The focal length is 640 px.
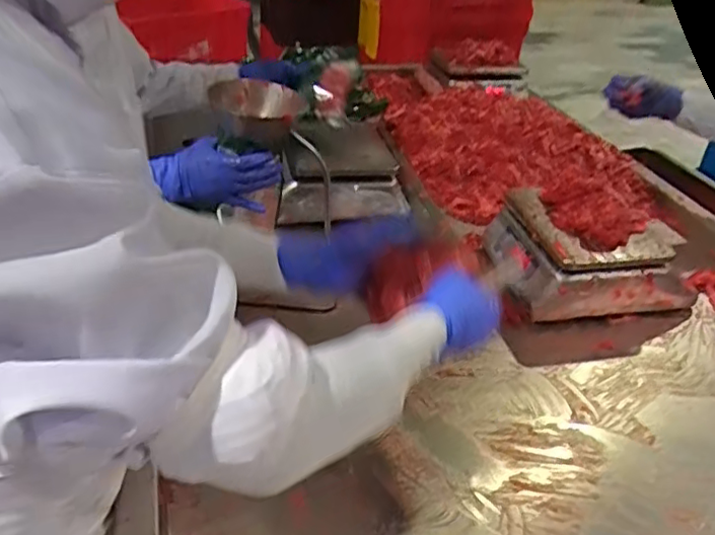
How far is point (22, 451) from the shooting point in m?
0.359

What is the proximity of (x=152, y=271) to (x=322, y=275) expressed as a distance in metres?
0.745

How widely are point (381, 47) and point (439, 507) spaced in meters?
1.835

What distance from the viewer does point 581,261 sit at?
902 millimetres

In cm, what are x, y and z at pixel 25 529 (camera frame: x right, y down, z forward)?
(-25.9, 20.4, 49.9)

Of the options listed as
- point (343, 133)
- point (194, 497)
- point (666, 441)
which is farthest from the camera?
point (343, 133)

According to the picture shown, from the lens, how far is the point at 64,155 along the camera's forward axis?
1.070ft

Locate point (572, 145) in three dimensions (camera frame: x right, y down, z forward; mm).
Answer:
(448, -255, 1332)

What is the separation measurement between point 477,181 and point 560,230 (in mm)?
319

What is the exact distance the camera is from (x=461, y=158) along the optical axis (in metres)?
1.284

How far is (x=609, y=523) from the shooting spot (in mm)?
683

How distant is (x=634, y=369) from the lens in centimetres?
88.1

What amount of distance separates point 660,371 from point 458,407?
1.013ft

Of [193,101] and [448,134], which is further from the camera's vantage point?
[448,134]

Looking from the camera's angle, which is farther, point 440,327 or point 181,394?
point 440,327

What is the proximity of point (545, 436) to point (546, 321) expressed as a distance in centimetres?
21.1

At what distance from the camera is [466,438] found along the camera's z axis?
0.753m

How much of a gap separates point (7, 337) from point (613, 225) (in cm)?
82.5

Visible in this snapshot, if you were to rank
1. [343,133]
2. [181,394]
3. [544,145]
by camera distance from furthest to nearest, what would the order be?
[544,145], [343,133], [181,394]

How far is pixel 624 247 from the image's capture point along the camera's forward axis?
934 millimetres

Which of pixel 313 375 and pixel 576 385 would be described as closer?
pixel 313 375

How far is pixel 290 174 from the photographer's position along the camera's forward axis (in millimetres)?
1054

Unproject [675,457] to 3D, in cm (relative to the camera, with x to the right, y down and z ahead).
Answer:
(37.7, 22.5, 75.7)
